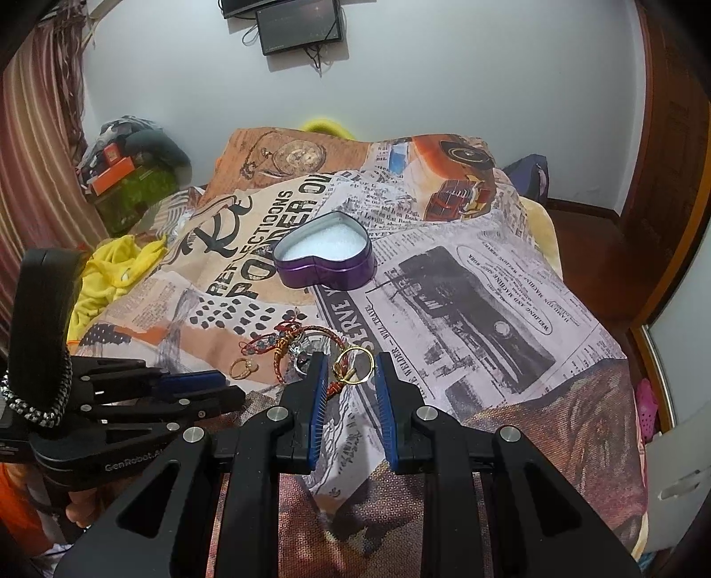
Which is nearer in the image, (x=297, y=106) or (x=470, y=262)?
(x=470, y=262)

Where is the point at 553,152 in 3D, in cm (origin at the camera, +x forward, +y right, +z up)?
(110.9, 122.4, 83.7)

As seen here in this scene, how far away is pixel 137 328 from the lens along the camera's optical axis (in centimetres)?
20.7

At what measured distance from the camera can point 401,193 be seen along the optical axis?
0.40 meters

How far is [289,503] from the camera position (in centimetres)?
11.8

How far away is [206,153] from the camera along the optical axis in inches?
55.24

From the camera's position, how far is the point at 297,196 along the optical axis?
0.39m

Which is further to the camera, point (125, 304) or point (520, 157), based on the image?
point (520, 157)

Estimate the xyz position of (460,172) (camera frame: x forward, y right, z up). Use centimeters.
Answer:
(54.4, 25.9, 27.8)

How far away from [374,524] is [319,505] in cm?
3.2

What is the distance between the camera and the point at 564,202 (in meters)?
1.32

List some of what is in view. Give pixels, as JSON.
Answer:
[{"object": "gold hoop", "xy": [354, 366]}]

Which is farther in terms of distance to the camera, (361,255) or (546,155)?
(546,155)

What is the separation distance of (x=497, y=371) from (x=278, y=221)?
0.32m

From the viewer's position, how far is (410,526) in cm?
10.0

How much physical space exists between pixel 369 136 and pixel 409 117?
0.786 feet

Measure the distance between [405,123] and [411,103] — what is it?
120 millimetres

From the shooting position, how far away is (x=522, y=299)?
20.9 centimetres
